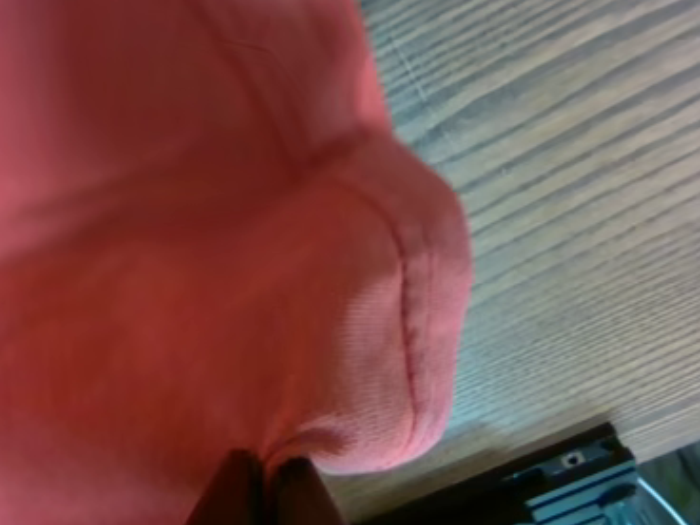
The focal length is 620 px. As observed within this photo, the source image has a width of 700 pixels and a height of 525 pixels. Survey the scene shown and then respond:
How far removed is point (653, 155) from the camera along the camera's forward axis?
0.642 ft

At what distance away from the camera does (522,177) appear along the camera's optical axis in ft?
0.61

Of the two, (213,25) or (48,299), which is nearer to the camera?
(213,25)

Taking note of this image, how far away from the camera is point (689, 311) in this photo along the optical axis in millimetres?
260

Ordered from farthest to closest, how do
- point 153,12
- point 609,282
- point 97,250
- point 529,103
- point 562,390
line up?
point 562,390
point 609,282
point 529,103
point 97,250
point 153,12

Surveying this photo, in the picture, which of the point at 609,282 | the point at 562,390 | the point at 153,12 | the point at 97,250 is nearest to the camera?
the point at 153,12

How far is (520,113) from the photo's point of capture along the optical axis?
6.74 inches

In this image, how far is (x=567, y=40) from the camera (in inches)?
6.32

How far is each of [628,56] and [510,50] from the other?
0.113ft

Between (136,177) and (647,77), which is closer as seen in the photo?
(136,177)

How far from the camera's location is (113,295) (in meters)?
0.15

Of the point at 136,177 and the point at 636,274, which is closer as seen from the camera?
the point at 136,177

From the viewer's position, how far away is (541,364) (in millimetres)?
256

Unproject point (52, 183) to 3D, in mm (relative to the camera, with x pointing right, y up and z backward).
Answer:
(-70, 18, -136)

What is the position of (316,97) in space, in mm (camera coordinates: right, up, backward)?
(-8, 37, -140)

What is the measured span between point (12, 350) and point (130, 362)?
0.106 ft

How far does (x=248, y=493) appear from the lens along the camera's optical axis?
0.248 ft

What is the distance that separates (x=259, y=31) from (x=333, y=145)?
0.03m

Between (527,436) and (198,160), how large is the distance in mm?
214

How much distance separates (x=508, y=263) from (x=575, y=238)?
23 millimetres

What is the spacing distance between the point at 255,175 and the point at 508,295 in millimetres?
112

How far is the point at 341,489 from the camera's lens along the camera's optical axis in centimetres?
28.3

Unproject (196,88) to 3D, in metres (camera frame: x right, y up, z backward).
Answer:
(-0.034, 0.039, -0.134)
